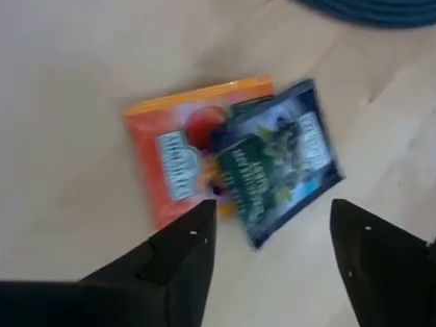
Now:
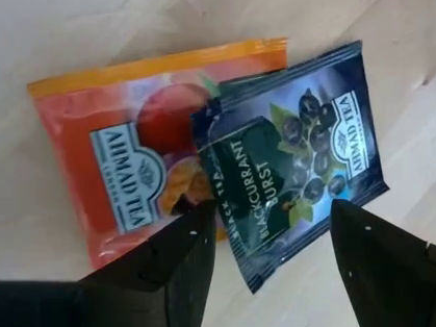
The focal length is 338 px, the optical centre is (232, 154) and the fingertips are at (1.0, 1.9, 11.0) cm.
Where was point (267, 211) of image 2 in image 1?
[261, 195]
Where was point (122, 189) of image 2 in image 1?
[173, 172]
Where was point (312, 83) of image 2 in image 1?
[284, 109]
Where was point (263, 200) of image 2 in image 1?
[257, 188]
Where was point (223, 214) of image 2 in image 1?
[232, 198]
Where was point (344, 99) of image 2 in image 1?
[306, 117]
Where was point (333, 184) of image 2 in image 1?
[304, 175]
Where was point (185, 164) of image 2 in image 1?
[212, 157]
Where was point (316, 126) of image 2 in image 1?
[289, 136]
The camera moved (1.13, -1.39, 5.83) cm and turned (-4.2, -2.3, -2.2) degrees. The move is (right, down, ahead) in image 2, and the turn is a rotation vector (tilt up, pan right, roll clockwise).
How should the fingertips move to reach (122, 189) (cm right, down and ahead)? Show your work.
In image 1: (173, 172)
Lens distortion: small
Without the rotation = (173, 172) rotated by (4.2, 2.3, 2.2) degrees = (187, 145)
Parallax in x = 187 - 122 = 65 px
Pixels from centre = 187 - 232 = -45 px
Depth = (focal length * move right - pixels from centre * move ahead) / parallax = (338 * 1.13 - (-45) * 5.83) / 65 = (381.94 - (-262.35)) / 65 = 644.29 / 65 = 9.9 cm
Right of the camera = (x - centre x) * depth / focal length = (122 - 232) * 9.9 / 338 = -3.2 cm
Down from the camera = (y - centre y) * depth / focal length = (189 - 154) * 9.9 / 338 = 1.0 cm
Offset = (right, down, depth) - fingertips = (-3.2, 1.0, 9.9) - (1.0, 1.9, 11.0) = (-4.2, -0.9, -1.1) cm
Is that point where the fingertips would close? maybe
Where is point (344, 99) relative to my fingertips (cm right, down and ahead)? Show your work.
In image 1: (306, 117)
Lens distortion: small, but the point shifts too little to triangulate reliably
Estimated depth ~ 11.8 cm
Right of the camera = (x - centre x) * depth / focal length = (344 - 232) * 11.8 / 338 = 3.9 cm
Down from the camera = (y - centre y) * depth / focal length = (99 - 154) * 11.8 / 338 = -1.9 cm
Offset = (right, down, depth) - fingertips = (3.9, -1.9, 11.8) - (1.0, 1.9, 11.0) = (2.9, -3.8, 0.8) cm
Is that point where the fingertips would close? no
